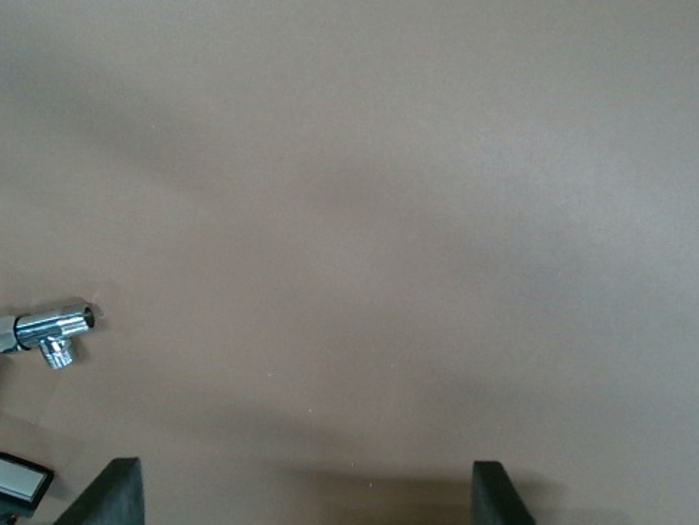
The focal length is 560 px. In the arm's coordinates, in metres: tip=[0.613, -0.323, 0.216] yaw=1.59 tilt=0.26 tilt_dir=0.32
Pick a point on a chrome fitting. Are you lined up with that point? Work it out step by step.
Chrome fitting: pixel (46, 331)
Going straight down, the gripper lands at: (299, 263)
Offset right in the image ≈ -0.164 m
Offset up in the image ≈ -0.034 m
Image right, in the arm's axes = (cos(yaw), sin(yaw)) = (cos(1.59), sin(1.59)) = (-0.019, 1.000)
Image up, in the arm's axes = (-sin(yaw), cos(yaw)) = (-1.000, -0.019)
Move = offset right × image right + offset up × image up = -0.164 × (-0.019, 1.000) + (-0.034) × (-1.000, -0.019) = (0.037, -0.163) m
Target = tip + move = (0.613, -0.323) + (0.037, -0.163) = (0.650, -0.486) m
Length of the move = √(0.037² + (-0.163)²) = 0.167 m
Lined up (within 0.02 m)? 0.167 ≥ 0.02, so no
